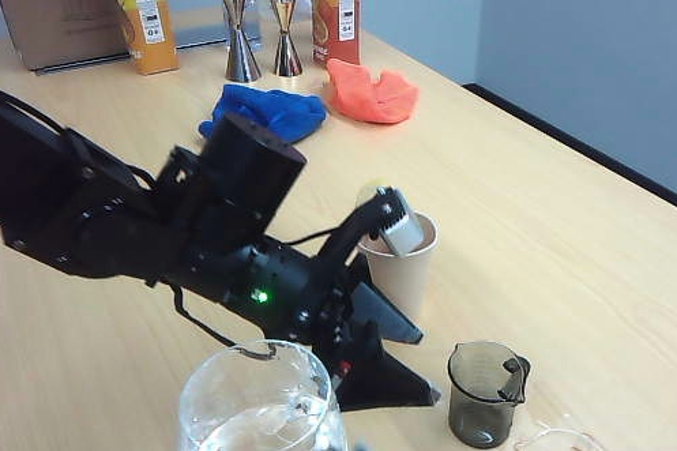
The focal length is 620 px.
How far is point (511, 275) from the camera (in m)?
0.645
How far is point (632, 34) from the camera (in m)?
2.059
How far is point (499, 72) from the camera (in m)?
2.751
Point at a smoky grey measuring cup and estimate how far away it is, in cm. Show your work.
Location: (486, 374)
Edge pixels: (473, 445), (493, 342)
Apparent size = sqrt((493 - 473)^2 + (445 - 342)^2) = 105 px
Actual size: about 7.8 cm
Depth = focal length * actual size / apparent size = 620 * 7.8 / 105 = 46.1 cm
